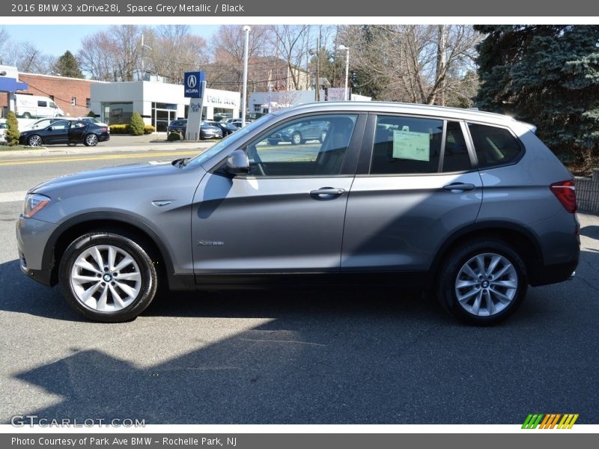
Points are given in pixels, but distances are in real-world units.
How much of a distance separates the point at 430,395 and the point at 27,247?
337cm

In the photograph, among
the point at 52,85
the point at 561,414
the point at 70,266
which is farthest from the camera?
the point at 52,85

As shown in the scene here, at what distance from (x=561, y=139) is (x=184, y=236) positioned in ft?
35.2

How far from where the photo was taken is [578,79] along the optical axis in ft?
39.5

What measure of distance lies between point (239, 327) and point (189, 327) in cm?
42

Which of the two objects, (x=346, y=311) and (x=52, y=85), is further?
(x=52, y=85)

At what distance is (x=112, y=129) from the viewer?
47562 mm

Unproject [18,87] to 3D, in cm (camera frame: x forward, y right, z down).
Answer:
(3447, -1727, -844)

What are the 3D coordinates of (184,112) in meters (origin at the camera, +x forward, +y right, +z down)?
(55.47, -11.36, -11.07)

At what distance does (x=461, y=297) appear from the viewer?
15.9 ft

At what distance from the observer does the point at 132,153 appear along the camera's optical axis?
85.3ft

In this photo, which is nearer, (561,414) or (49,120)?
(561,414)

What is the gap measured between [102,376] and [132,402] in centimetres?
44

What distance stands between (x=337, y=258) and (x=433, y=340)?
3.37 ft

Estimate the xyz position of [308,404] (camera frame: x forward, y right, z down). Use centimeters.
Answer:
(349, 5, 112)

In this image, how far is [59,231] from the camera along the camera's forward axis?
4555mm

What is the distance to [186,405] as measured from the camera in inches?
135

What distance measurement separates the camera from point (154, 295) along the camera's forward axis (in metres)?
4.77

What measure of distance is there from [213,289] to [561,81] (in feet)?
35.8

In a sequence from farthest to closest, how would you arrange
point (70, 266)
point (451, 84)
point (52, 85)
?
point (52, 85) → point (451, 84) → point (70, 266)

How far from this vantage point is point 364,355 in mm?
4227

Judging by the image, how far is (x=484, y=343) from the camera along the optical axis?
4570 millimetres

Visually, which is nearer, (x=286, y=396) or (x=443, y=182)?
(x=286, y=396)
